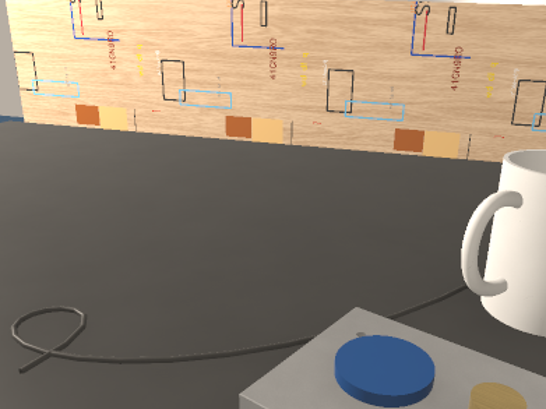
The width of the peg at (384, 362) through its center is 1.9 inches.
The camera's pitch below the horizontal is 19 deg.
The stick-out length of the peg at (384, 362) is 0.3 inches.
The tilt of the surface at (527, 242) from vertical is 0 deg.
